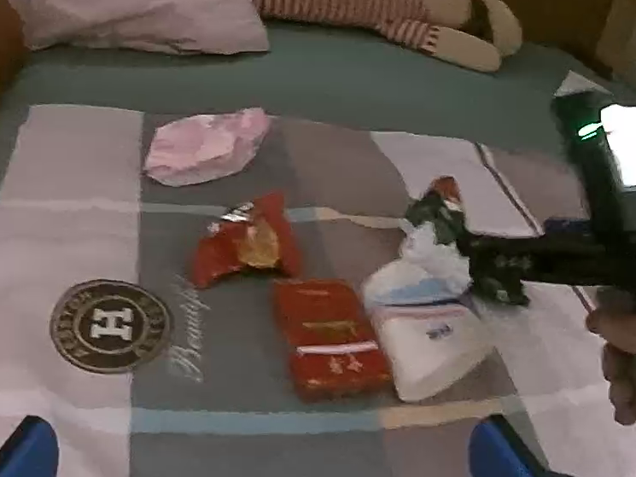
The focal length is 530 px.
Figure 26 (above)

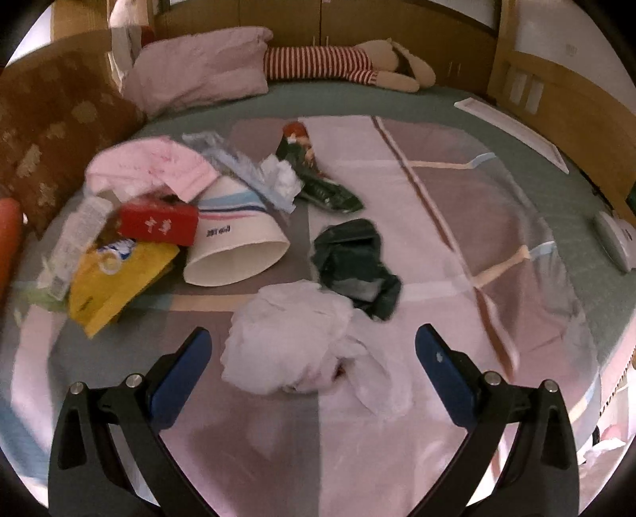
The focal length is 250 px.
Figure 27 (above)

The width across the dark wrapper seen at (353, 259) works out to 1.5 inches.
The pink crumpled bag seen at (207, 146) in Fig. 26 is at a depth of 18.0 inches.
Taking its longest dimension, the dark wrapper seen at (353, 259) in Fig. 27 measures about 2.8 inches.
